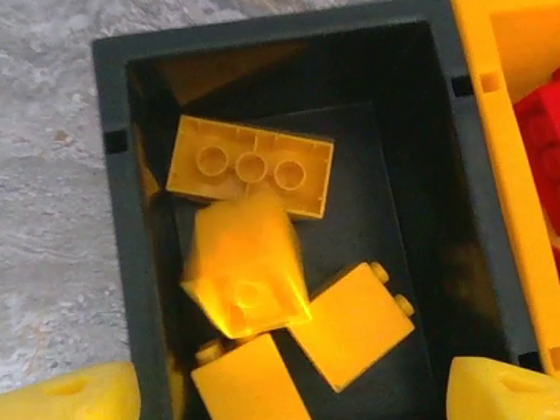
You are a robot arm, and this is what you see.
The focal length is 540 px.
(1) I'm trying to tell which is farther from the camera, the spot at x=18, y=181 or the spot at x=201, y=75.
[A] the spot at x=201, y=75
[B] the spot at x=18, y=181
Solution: [B]
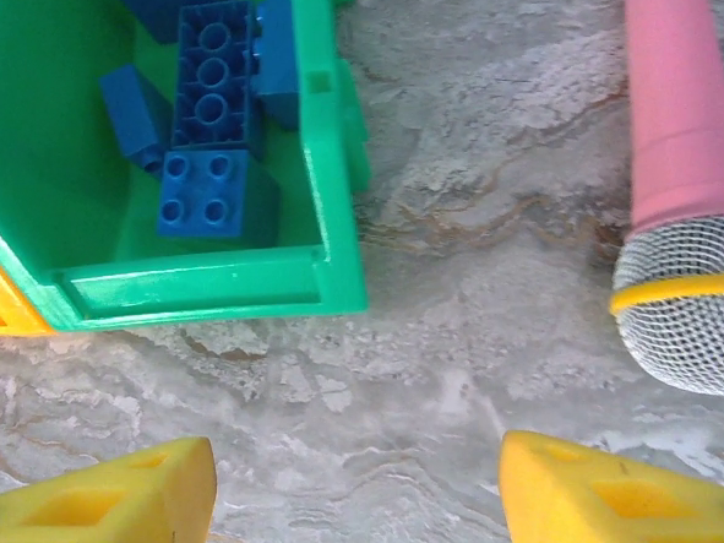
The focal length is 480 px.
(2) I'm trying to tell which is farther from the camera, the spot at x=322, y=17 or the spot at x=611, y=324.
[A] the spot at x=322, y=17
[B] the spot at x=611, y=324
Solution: [B]
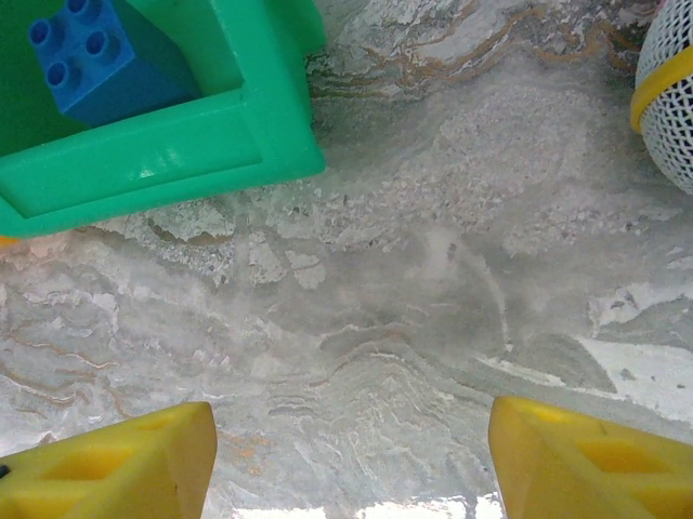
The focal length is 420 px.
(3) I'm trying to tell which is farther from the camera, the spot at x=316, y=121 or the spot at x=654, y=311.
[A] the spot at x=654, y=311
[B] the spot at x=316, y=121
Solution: [B]
